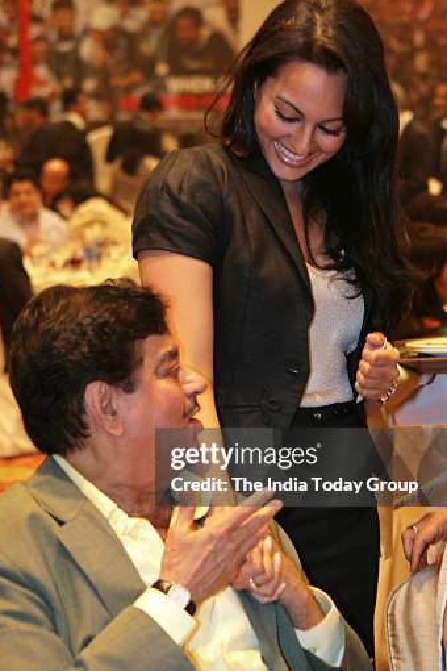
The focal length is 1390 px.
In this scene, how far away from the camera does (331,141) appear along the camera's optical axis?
212 cm

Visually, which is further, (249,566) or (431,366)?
(431,366)

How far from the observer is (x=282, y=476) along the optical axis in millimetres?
1826

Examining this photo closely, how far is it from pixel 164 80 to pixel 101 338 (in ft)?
36.3

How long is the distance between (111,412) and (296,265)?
0.46 meters

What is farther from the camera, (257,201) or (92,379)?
(257,201)

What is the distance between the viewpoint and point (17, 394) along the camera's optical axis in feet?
6.06

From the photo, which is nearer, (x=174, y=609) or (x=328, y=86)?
(x=174, y=609)

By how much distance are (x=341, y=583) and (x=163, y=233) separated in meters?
0.64

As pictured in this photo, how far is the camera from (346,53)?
2.06 m

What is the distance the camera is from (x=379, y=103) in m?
2.12

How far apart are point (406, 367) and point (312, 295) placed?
1.10 ft

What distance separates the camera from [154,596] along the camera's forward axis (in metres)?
1.64

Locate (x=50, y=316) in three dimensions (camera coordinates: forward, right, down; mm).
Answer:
(1825, -227, -25)

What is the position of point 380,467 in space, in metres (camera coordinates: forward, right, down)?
(1.81, 0.20, 0.17)

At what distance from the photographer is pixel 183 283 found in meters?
2.07

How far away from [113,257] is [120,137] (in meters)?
3.57

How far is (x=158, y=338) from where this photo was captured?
188 cm

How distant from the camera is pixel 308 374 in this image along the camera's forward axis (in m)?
2.16

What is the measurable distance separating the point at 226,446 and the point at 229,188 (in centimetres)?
44

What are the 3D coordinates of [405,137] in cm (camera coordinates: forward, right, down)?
(838, 110, -119)
